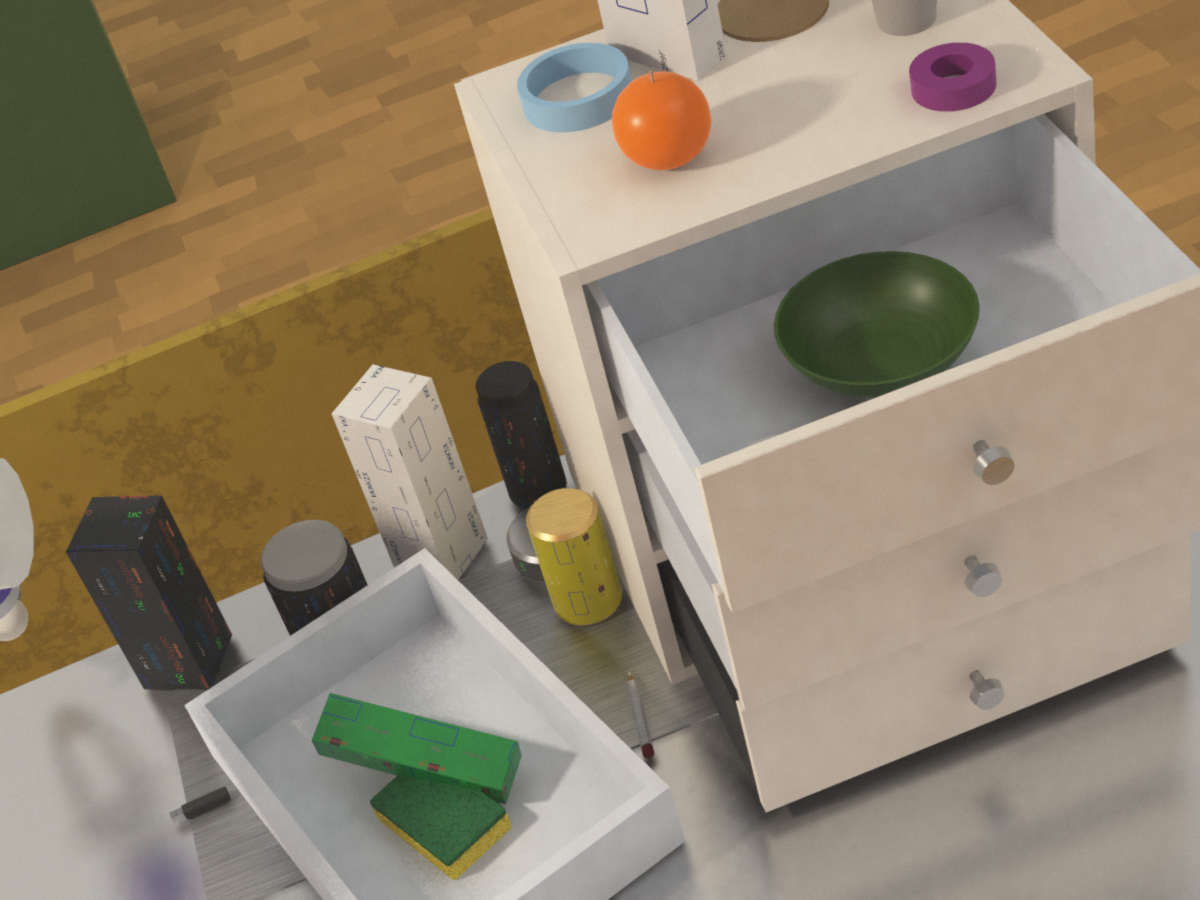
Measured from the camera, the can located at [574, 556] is 1.72 m away.
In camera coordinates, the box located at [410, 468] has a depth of 1.75 m.
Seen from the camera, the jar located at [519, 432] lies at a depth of 1.84 m.
